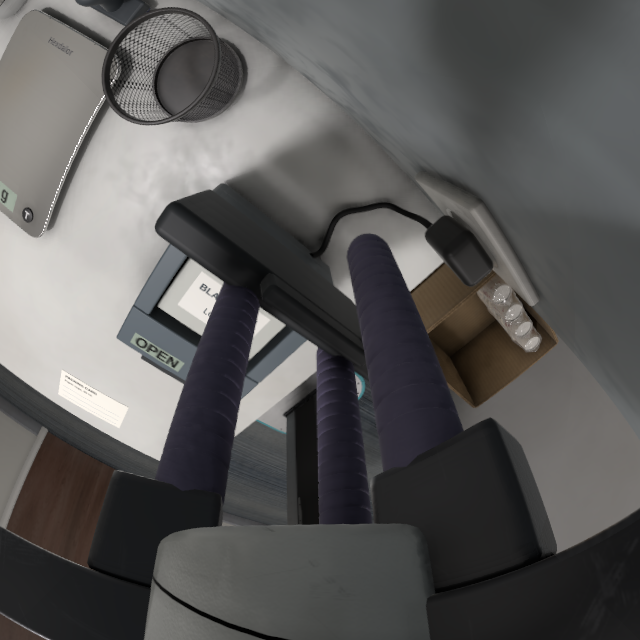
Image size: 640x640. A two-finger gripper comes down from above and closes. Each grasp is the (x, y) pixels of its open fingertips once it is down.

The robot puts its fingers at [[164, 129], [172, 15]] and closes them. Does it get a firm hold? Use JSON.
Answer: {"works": true}

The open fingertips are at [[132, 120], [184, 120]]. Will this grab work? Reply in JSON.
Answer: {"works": false, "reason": "finger_hits_object"}

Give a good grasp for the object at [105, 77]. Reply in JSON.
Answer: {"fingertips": [[190, 40], [209, 8]]}

